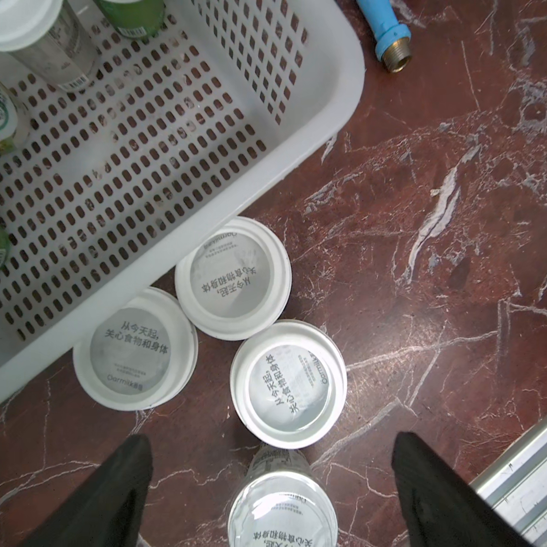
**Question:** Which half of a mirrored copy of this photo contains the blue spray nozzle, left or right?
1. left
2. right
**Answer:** 1

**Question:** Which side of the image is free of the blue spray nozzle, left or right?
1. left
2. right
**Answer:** 1

